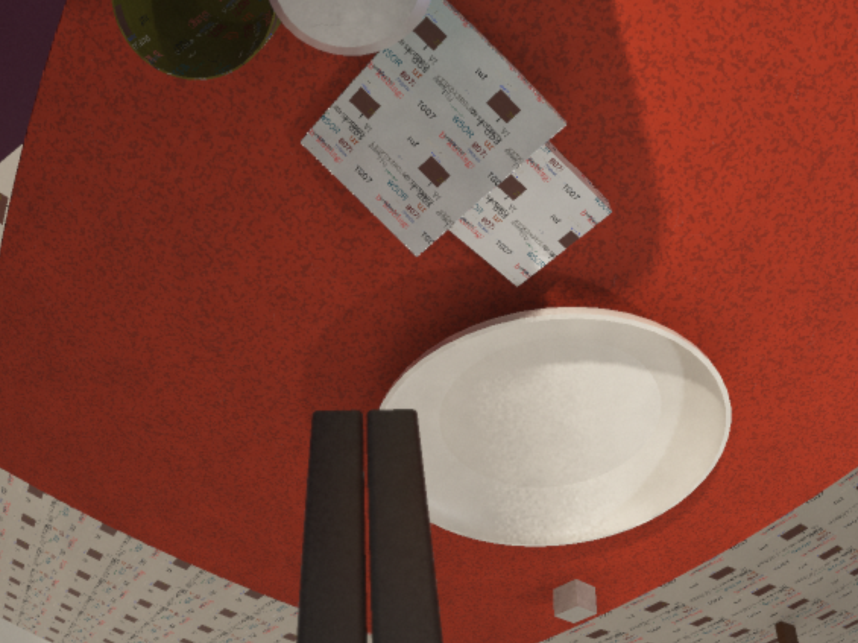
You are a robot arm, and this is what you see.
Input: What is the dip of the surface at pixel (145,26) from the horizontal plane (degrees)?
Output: 87°.
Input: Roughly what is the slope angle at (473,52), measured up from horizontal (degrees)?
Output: 14°.
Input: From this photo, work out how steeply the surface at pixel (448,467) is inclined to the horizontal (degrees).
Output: 20°.
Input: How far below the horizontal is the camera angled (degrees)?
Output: 50°.
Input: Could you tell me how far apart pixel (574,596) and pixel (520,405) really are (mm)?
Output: 301mm.
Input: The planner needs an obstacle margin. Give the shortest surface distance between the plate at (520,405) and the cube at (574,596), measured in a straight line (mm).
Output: 142mm.
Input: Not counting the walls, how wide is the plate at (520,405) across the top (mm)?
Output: 258mm.
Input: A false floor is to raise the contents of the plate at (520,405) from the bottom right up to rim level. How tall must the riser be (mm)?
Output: 32mm.
